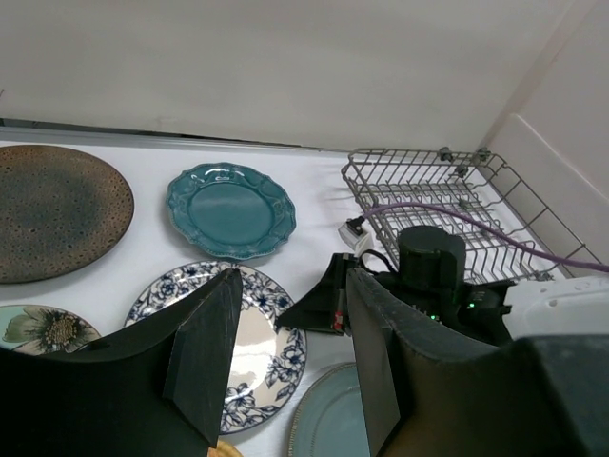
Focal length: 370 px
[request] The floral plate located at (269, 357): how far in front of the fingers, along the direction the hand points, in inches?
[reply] It's 3.6 inches.
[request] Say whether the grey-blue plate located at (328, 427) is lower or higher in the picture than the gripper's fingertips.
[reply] In the picture, the grey-blue plate located at (328, 427) appears lower than the gripper's fingertips.
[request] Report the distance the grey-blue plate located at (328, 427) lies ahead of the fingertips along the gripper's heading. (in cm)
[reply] About 1.3 centimeters along the axis.
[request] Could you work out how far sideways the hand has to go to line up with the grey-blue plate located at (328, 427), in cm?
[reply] Looks like 3.1 centimeters to the right.
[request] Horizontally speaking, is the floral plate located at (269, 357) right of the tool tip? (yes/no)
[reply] No.
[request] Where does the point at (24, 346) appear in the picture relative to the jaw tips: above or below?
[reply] The point at (24, 346) appears below the jaw tips in the picture.
